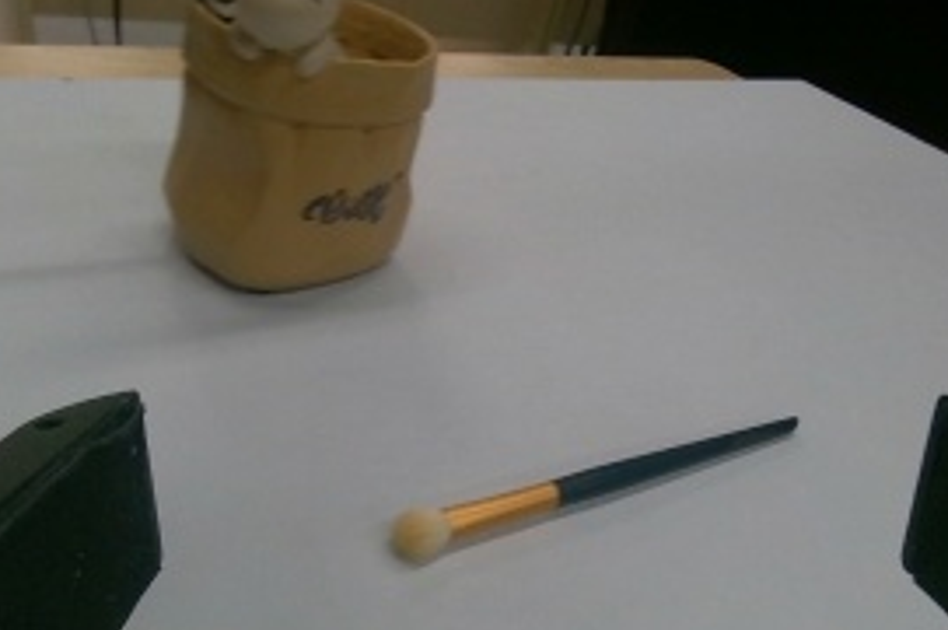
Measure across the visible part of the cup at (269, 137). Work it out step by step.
Real size: about 7.5 cm
Edges: (179, 126), (415, 156)
Size in pixels = sqrt((415 - 179)^2 + (156 - 126)^2) = 238 px
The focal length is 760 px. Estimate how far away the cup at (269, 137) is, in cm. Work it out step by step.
Distance from the camera = focal length * real size / size in pixels = 760 * 7.5 / 238 = 23.9 cm
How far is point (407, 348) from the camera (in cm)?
25.0
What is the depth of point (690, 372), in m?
0.277
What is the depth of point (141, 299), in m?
0.238
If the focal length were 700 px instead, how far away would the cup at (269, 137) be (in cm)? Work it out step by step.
Distance from the camera = focal length * real size / size in pixels = 700 * 7.5 / 238 = 22.1 cm
